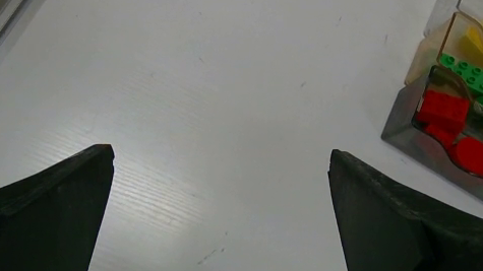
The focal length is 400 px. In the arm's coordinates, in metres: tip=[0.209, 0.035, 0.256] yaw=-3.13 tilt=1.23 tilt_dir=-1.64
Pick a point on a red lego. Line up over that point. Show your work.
Red lego: pixel (443, 111)
Where the gripper would land: (170, 215)
Offset right in the image ≈ 0.288 m
Offset up in the image ≈ 0.115 m
Image right, in the arm's axes = (cos(yaw), sin(yaw)) = (cos(-3.13), sin(-3.13)) = (-1.000, -0.012)
Image up, in the arm's axes = (-sin(yaw), cos(yaw)) = (0.012, -1.000)
Move = offset right × image right + offset up × image up = 0.288 × (-1.000, -0.012) + 0.115 × (0.012, -1.000) = (-0.287, -0.118) m
Target = tip + move = (0.209, 0.035) + (-0.287, -0.118) = (-0.078, -0.083) m
Distance to move = √((-0.287)² + (-0.118)²) = 0.310 m
Already lined up (within 0.02 m)? 0.310 ≥ 0.02, so no
